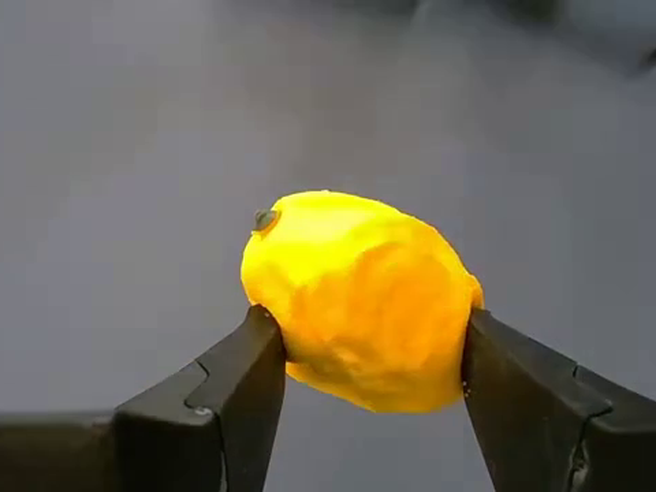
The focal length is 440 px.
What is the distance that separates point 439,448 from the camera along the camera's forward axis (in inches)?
9.12

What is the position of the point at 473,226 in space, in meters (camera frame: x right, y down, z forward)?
(0.093, -0.013, 0.282)

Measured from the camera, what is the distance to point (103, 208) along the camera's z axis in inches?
10.40

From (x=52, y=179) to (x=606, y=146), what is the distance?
37.1 cm

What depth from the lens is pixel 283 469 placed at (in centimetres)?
22.2

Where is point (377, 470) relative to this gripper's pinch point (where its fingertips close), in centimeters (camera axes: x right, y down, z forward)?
(1.4, 9.6, 11.6)

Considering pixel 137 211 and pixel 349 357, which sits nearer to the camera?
pixel 349 357

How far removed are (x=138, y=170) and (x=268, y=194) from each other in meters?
0.081

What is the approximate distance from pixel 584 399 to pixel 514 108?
0.302m

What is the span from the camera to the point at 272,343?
0.282 feet

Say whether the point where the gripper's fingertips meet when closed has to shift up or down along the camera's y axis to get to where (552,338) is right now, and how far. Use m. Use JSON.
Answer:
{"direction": "down", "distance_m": 0.035}

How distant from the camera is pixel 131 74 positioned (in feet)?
0.984

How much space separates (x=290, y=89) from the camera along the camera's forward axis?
1.007 feet

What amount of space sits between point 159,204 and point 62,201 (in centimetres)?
5.6

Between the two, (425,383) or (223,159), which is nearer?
(425,383)

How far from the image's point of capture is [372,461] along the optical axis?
22.7cm

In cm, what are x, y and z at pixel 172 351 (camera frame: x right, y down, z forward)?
(-8.3, 5.7, 23.8)

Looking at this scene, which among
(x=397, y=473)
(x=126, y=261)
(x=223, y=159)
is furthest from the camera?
(x=223, y=159)

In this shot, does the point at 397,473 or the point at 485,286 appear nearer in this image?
the point at 397,473

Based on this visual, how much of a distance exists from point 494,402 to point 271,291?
0.162 ft

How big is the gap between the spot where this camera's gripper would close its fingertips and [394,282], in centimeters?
2.4

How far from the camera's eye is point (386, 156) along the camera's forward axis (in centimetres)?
29.5

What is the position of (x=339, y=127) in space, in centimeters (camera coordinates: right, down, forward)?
(0.8, -8.0, 29.9)

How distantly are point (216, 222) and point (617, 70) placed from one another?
32.8 centimetres

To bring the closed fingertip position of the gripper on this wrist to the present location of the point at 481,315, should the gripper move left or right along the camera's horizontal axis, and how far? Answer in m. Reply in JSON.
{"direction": "right", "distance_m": 0.022}

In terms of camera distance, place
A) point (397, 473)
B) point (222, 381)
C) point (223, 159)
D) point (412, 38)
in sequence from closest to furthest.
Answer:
point (222, 381)
point (397, 473)
point (223, 159)
point (412, 38)

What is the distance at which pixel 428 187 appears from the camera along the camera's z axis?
28.9 centimetres
